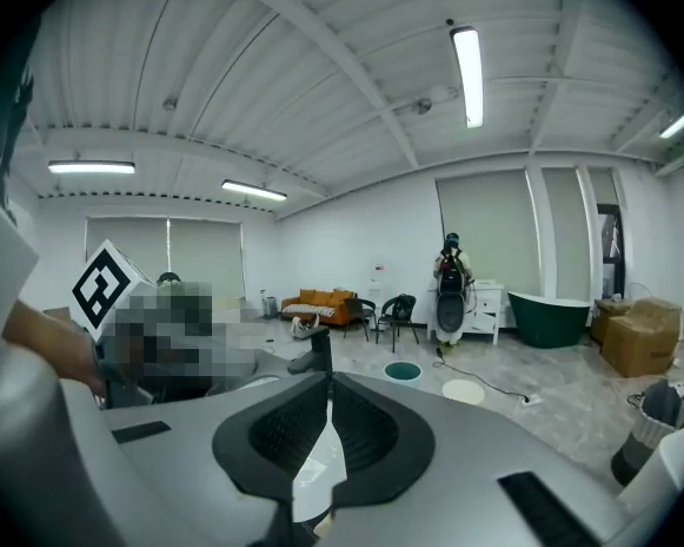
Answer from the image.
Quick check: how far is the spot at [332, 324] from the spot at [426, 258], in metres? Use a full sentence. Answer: Going straight from the spot at [332, 324] to the spot at [426, 258] covers 2.09 m.
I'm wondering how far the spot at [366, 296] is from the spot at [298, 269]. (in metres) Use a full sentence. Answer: A straight line from the spot at [298, 269] to the spot at [366, 296] would be 1.94 m long.
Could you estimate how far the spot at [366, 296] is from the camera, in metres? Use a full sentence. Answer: The estimated depth of the spot at [366, 296] from the camera is 3.41 m.
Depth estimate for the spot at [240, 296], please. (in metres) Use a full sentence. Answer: The spot at [240, 296] appears at a camera distance of 4.05 m.
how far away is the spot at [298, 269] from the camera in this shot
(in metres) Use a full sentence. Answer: The distance from the camera to the spot at [298, 269] is 4.39 m.
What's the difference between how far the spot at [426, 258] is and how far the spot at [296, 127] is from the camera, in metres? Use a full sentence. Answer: Along the optical axis, the spot at [426, 258] is offset behind the spot at [296, 127] by 1.04 m.
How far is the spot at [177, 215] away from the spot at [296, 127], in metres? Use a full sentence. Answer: The direct distance between the spot at [177, 215] and the spot at [296, 127] works out to 3.12 m.
